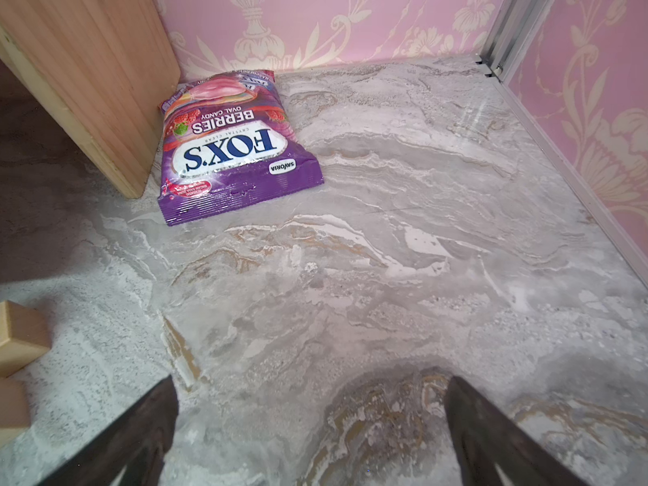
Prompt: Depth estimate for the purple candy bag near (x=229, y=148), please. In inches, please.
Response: About 8.7 inches.

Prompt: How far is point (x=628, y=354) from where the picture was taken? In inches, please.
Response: Roughly 7.1 inches from the viewpoint.

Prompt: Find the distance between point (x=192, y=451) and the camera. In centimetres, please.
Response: Point (x=192, y=451) sits about 14.8 centimetres away.

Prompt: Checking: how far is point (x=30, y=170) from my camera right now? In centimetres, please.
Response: I'd estimate 25.2 centimetres.

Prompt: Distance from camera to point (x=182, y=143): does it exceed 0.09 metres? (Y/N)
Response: Y.

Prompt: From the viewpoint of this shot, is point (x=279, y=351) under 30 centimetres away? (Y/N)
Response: Y.

